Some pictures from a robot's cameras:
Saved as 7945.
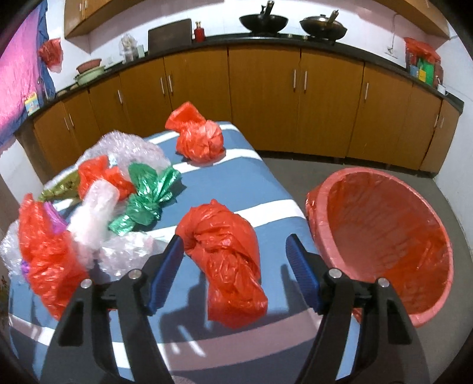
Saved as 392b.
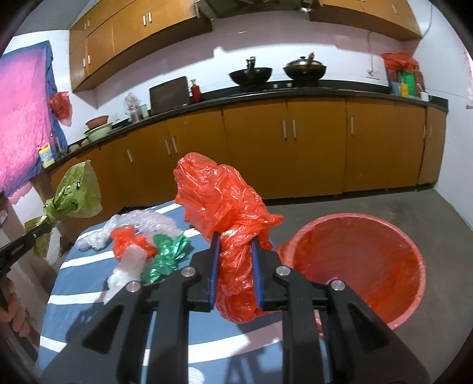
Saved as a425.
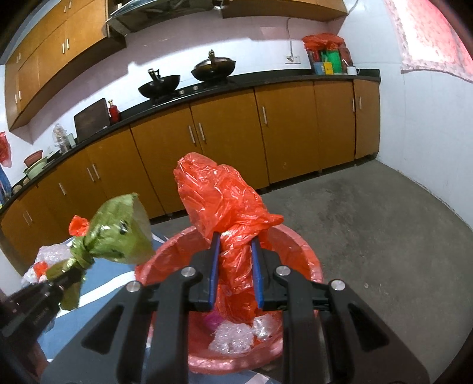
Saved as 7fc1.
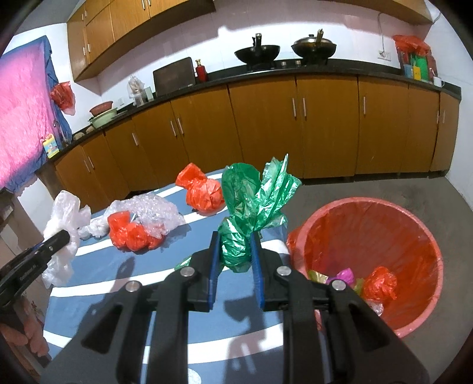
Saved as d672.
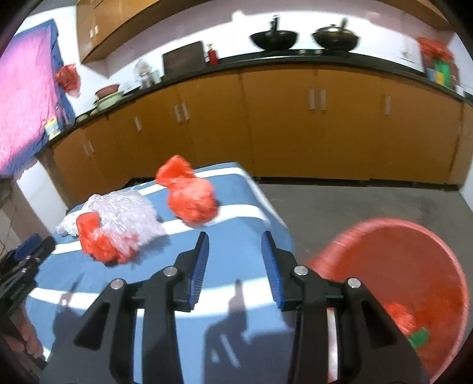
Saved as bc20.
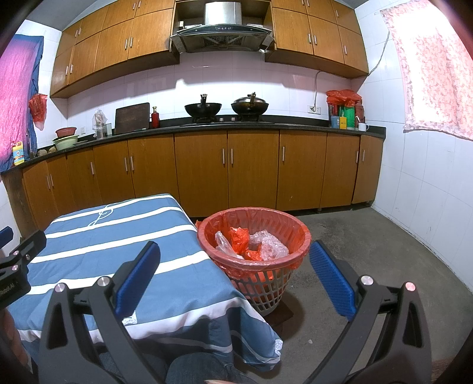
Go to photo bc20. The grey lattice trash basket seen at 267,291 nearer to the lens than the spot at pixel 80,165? yep
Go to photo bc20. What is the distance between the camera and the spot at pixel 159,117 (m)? 1.620 m
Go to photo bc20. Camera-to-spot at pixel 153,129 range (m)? 1.149 m
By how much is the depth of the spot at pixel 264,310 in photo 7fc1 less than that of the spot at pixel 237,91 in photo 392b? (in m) 1.311 m
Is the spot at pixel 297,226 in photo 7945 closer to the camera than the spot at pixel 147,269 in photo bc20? nope
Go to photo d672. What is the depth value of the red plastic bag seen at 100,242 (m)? 0.197 m
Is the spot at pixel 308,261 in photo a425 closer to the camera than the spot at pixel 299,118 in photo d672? yep
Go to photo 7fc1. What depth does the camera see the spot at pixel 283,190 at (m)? 0.134 m
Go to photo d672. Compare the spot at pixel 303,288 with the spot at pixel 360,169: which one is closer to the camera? the spot at pixel 303,288
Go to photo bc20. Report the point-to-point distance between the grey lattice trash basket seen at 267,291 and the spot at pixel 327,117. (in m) 1.982 m
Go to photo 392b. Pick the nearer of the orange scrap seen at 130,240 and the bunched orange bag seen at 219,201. the bunched orange bag
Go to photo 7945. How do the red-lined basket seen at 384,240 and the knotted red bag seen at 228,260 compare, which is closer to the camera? the knotted red bag
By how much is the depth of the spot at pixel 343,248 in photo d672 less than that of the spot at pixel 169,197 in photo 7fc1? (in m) 0.262 m
